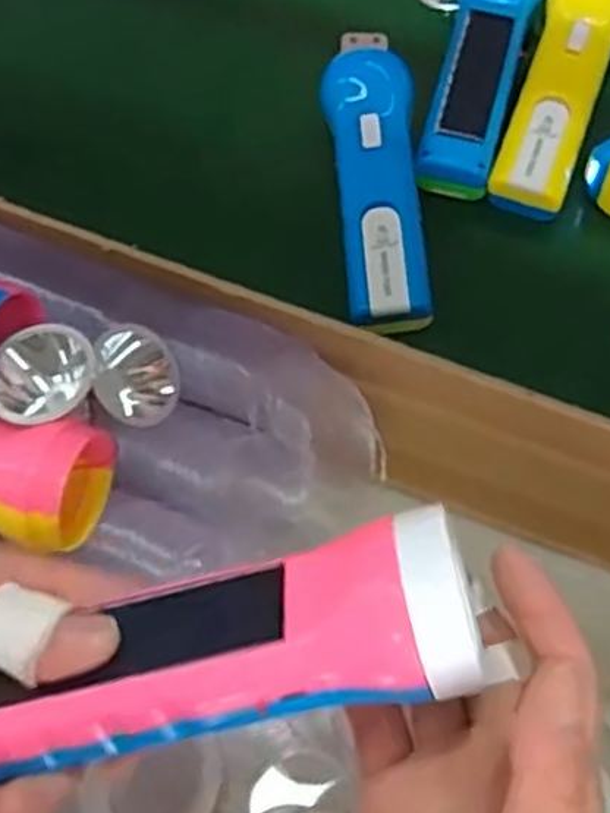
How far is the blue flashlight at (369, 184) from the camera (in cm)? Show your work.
Edges: (363, 33), (390, 335)
Actual span ≈ 16.2 cm
Span in pixels = √((390 − 363)² + (335 − 33)²) = 303 px
Focal length ≈ 920 px
Depth = focal length × actual span / span in pixels = 920 × 16.2 / 303 = 49.2 cm
